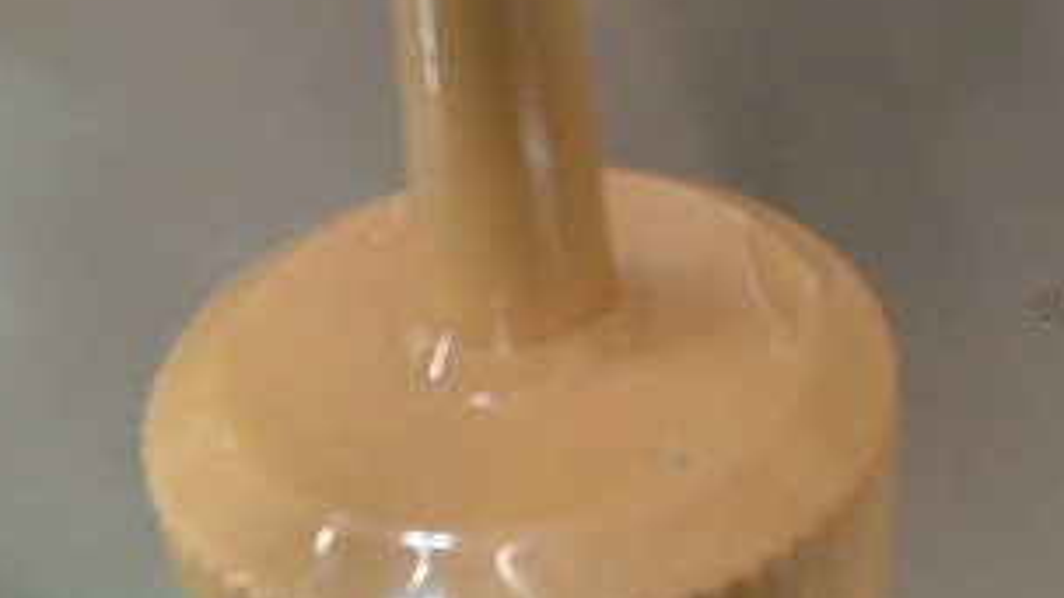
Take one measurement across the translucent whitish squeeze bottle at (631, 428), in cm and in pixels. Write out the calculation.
Physical span ≈ 4.6 cm
Edge pixels: (148, 428), (894, 428)
Span in the image = 894 - 148 = 746 px
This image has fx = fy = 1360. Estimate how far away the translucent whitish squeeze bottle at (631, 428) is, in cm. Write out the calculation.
Distance from the camera = focal length · physical span / span in the image = 1360 · 4.6 / 746 = 8.4 cm
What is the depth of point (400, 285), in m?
0.09
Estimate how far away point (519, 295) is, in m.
0.08
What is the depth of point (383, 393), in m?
0.08
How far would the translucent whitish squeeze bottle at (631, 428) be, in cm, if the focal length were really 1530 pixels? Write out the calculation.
Distance from the camera = focal length · physical span / span in the image = 1530 · 4.6 / 746 = 9.4 cm
